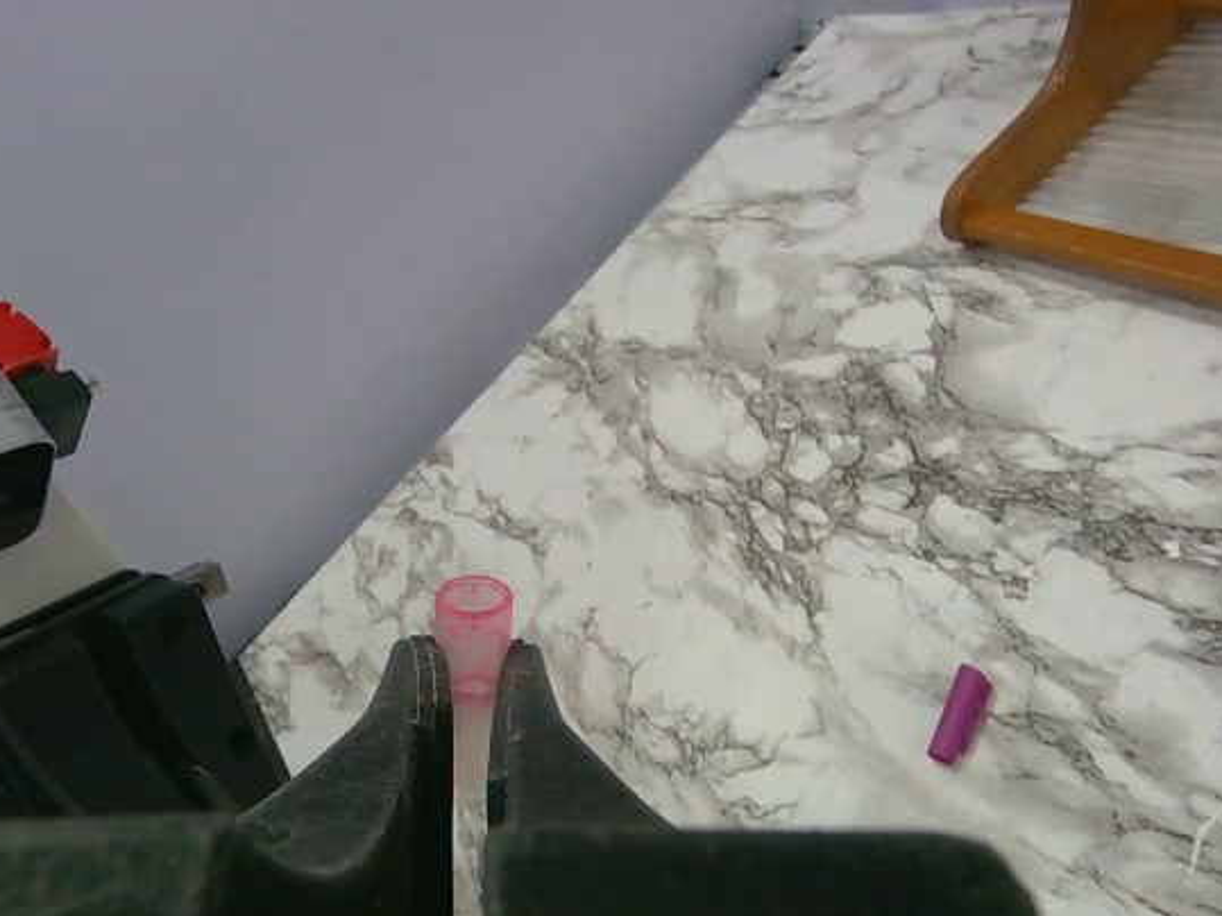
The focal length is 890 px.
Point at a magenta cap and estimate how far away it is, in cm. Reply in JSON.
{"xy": [969, 701], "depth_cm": 36.4}
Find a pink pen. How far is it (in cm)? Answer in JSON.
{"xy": [474, 601], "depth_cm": 14.4}
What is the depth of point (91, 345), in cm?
60.2
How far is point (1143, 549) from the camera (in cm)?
36.5
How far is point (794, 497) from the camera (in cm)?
48.2
